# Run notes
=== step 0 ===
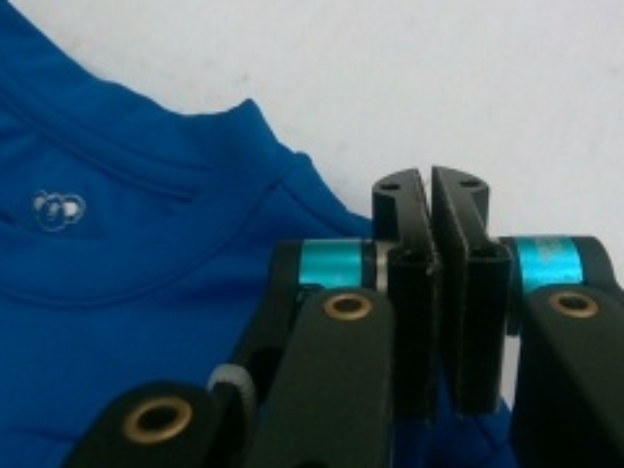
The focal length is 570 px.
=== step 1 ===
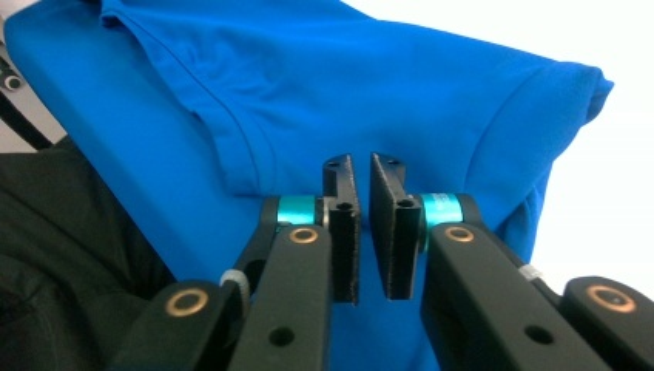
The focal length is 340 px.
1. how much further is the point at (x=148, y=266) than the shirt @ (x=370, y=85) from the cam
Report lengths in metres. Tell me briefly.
0.156 m, approximately.
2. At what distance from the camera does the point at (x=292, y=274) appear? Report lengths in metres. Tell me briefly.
Roughly 0.061 m from the viewpoint.
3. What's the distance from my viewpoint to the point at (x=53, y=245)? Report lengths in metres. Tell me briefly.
About 0.292 m from the camera.
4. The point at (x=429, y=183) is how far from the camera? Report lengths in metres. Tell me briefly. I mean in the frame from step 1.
0.159 m.
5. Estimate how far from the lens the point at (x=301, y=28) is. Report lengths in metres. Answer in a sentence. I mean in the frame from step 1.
I'd estimate 0.204 m.
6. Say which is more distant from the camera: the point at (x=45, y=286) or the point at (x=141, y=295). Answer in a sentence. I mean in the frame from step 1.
The more distant is the point at (x=141, y=295).
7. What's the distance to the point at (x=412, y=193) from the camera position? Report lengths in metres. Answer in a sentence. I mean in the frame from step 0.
I'd estimate 0.105 m.
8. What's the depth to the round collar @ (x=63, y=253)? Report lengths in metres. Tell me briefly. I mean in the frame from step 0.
Somewhere near 0.154 m.
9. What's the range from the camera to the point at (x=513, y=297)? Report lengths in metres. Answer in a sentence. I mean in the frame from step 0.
It's 0.084 m away.
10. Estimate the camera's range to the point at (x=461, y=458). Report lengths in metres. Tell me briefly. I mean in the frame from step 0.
Maybe 0.099 m.
